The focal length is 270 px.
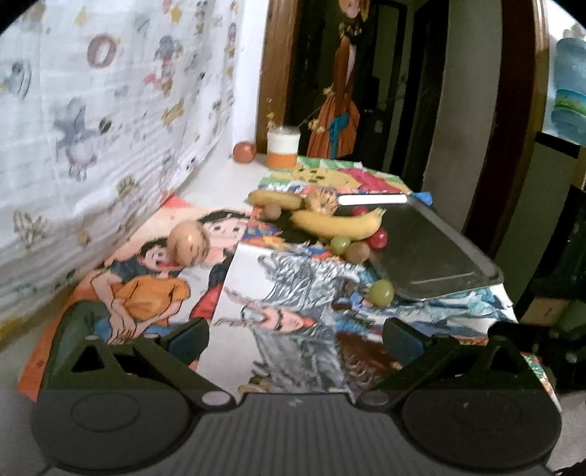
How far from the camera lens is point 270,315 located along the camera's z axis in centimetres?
24.2

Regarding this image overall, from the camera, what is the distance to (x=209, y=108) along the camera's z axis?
444mm

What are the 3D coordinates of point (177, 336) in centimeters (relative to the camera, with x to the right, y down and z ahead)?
(-5.0, 3.6, 10.5)

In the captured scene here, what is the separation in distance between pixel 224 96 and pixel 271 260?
393 mm

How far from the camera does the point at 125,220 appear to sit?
0.857 feet

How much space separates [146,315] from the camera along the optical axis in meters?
0.217

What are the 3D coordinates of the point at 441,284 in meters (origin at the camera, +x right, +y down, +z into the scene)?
(0.189, 0.040, 0.312)

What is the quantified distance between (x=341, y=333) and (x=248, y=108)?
69.7 centimetres

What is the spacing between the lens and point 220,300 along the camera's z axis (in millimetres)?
248

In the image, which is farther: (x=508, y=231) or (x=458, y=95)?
(x=458, y=95)

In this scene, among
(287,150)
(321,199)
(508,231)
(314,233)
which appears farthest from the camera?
(508,231)

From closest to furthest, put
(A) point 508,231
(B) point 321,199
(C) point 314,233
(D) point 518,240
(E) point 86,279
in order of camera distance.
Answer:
1. (E) point 86,279
2. (C) point 314,233
3. (B) point 321,199
4. (D) point 518,240
5. (A) point 508,231

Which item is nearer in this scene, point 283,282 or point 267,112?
point 283,282

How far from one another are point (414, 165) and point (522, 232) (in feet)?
5.761

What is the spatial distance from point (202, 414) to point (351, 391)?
150 mm

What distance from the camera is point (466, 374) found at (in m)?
0.061

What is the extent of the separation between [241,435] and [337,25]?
132.3cm

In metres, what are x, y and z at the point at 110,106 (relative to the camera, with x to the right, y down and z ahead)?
(-0.180, -0.144, 0.189)

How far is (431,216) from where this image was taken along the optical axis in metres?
0.470

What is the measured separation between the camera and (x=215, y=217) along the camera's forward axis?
410 millimetres

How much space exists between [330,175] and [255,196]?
0.306 meters

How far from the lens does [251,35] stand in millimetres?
573

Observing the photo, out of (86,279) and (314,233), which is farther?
(314,233)
